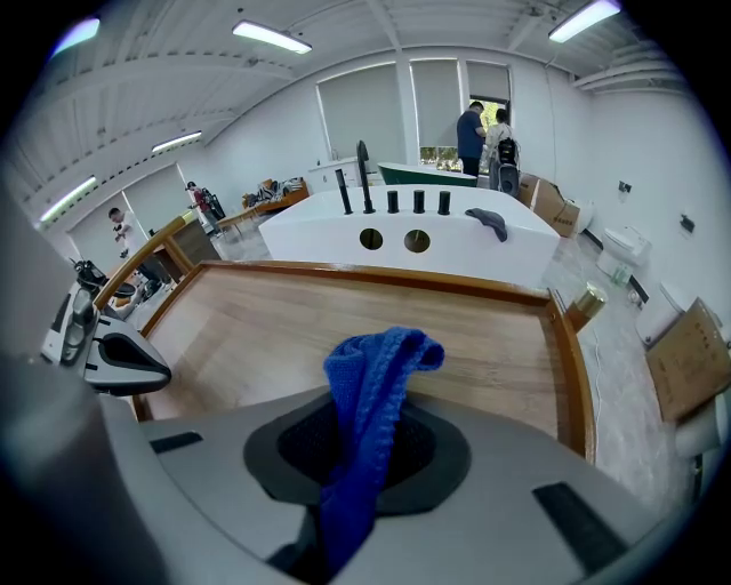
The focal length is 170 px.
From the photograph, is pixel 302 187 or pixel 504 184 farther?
pixel 302 187

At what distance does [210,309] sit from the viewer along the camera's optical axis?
0.730ft

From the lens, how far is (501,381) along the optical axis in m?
0.098

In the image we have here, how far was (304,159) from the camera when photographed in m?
3.012

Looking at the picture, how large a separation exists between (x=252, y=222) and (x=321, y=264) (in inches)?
180.38

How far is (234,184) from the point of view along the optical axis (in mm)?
3612

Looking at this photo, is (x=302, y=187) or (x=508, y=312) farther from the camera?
(x=302, y=187)

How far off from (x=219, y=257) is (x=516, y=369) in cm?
250.0

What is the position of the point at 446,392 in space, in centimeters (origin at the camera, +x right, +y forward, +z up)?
(5.8, 10.5, -6.1)

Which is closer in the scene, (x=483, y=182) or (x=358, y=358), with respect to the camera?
(x=358, y=358)

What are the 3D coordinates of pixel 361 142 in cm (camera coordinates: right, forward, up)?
(-0.2, 55.3, 65.0)

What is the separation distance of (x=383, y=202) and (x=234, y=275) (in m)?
0.790

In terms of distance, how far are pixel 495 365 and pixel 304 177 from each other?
4529 mm

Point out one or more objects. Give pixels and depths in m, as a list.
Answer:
- wooden tabletop (263, 326): 0.178 m
- blue cloth (375, 361): 0.082 m

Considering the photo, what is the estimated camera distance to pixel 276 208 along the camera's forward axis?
11.462 feet

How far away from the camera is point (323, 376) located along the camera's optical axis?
12.9cm

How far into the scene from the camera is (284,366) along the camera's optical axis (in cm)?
14.1

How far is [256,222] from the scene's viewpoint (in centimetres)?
347.4
